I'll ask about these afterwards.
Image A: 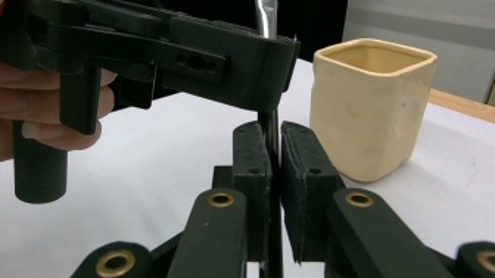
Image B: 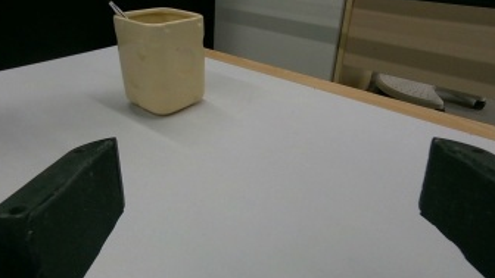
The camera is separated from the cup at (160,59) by 345 millimetres.
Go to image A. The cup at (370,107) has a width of 100 millimetres.
